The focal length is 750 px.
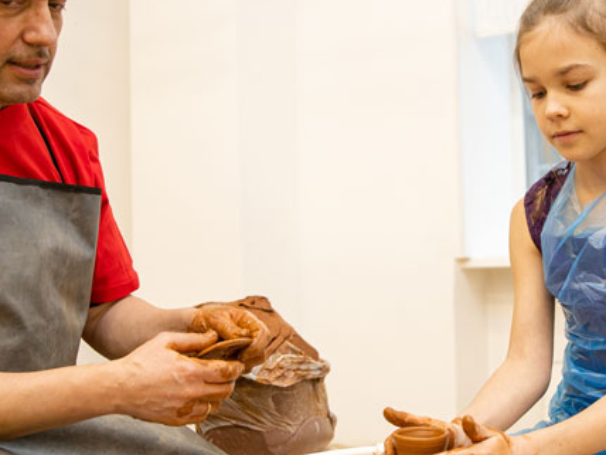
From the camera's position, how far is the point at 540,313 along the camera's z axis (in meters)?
1.36

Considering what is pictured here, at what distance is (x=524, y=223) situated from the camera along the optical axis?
1.40m

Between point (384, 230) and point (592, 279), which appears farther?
point (384, 230)

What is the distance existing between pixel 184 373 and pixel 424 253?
2.32 meters

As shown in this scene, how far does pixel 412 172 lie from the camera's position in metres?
3.29

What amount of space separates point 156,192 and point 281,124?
66 cm

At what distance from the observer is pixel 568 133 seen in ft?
3.89

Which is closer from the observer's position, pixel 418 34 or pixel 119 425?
pixel 119 425

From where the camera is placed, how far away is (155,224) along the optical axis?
3.62 metres

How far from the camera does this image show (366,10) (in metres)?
3.43

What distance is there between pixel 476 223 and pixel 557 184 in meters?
1.94

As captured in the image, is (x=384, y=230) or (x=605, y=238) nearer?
(x=605, y=238)

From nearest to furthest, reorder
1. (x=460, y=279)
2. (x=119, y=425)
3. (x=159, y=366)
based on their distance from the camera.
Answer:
1. (x=159, y=366)
2. (x=119, y=425)
3. (x=460, y=279)

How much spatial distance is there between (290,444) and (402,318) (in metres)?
1.44

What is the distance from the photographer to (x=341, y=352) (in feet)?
11.4

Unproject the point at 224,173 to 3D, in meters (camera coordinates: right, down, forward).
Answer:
(-0.34, -0.24, 3.38)

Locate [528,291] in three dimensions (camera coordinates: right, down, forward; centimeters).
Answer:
(43, 12, 139)

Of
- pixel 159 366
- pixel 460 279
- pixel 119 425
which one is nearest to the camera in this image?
pixel 159 366

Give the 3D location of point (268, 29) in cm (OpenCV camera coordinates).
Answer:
(-15, -92, 354)

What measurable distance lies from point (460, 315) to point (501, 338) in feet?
0.95

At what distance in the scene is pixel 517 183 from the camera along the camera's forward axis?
11.3 ft

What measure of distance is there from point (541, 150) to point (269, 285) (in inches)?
55.6

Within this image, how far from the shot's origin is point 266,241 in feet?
11.4
